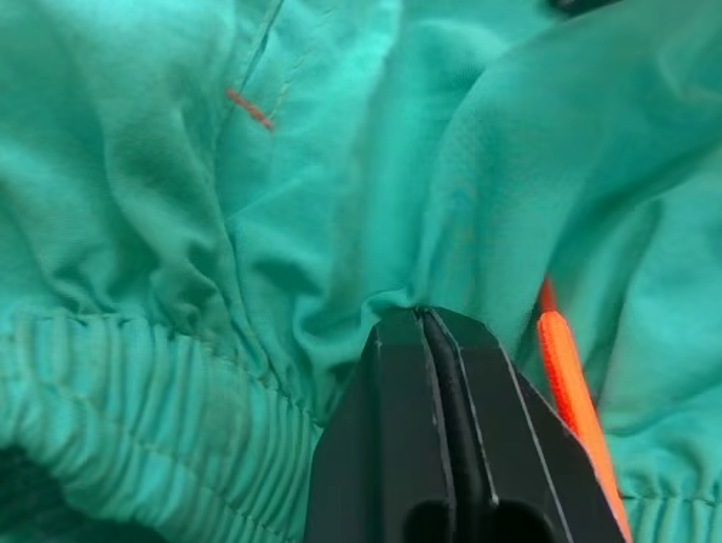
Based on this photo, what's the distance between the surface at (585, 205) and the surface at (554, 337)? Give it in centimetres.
2.7 cm

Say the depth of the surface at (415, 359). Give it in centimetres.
7.2 cm

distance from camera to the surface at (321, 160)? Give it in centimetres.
9.7 cm

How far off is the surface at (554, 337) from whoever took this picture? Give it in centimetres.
9.2 cm

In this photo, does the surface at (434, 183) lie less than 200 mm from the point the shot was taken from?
Yep

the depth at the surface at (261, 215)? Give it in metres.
0.092 m

